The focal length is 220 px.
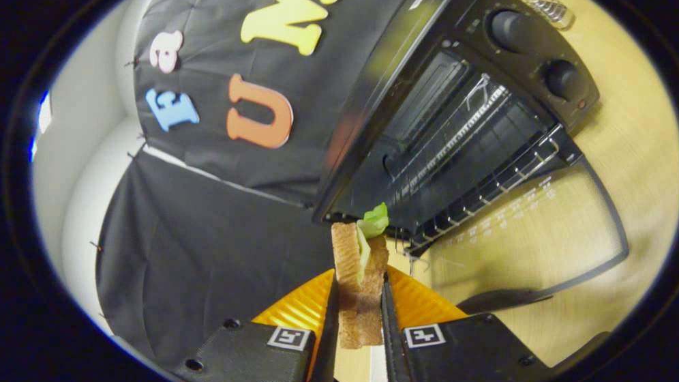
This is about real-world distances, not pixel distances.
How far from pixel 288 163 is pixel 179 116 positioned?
0.64 meters

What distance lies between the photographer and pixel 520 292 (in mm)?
160

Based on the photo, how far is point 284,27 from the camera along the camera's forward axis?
44.8 centimetres

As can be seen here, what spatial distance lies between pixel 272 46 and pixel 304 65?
0.13m

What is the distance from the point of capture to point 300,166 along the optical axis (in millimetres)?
855

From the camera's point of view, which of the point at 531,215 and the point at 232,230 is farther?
the point at 232,230

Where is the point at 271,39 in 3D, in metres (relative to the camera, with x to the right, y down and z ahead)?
(-0.214, -0.504, 0.487)

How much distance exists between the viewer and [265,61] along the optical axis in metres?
0.55

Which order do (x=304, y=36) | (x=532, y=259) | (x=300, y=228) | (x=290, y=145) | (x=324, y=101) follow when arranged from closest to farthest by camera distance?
(x=532, y=259) < (x=304, y=36) < (x=324, y=101) < (x=290, y=145) < (x=300, y=228)

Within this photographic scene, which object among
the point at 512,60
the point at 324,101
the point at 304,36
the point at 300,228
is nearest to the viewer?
the point at 512,60

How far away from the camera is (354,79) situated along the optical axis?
545 millimetres

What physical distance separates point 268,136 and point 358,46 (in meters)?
0.48

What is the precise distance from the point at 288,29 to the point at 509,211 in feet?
2.29

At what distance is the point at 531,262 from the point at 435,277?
18.1 cm

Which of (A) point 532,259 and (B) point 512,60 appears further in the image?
(A) point 532,259

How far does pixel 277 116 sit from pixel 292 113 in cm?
6.4

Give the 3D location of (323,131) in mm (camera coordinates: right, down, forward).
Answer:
(-55, -222, 710)

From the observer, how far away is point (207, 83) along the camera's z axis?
25.47 inches

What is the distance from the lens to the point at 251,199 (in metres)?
0.98

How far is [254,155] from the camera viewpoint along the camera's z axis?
0.87 metres

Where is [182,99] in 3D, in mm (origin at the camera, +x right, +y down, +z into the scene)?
(-711, -453, 722)

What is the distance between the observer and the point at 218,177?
1008 millimetres
